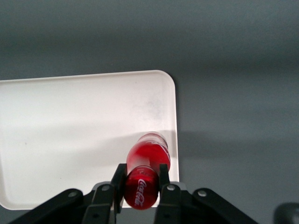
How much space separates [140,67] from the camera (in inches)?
13.40

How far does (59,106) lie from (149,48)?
0.211 metres

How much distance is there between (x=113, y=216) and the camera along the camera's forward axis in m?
0.111

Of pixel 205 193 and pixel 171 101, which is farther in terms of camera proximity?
pixel 171 101

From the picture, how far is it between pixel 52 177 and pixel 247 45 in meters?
0.461

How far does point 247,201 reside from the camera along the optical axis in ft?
1.166

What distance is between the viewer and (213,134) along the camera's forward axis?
13.61 inches

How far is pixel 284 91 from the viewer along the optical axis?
0.330 metres

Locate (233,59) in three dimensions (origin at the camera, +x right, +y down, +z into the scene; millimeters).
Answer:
(151, -98, 329)

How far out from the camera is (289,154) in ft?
1.122

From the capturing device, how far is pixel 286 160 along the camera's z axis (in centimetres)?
34.3

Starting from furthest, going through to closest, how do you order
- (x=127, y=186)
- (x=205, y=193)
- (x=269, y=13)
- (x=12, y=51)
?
(x=12, y=51) → (x=269, y=13) → (x=127, y=186) → (x=205, y=193)

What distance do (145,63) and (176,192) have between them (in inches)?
10.81

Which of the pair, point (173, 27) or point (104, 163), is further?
point (104, 163)

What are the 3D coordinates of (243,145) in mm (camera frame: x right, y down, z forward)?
(176, 65, 345)

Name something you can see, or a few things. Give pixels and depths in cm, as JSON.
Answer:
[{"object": "bottle", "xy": [147, 159], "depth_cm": 18.0}, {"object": "tray", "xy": [70, 130], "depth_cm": 35.9}]

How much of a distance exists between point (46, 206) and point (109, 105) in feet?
0.875

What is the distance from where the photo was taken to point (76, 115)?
35.6cm
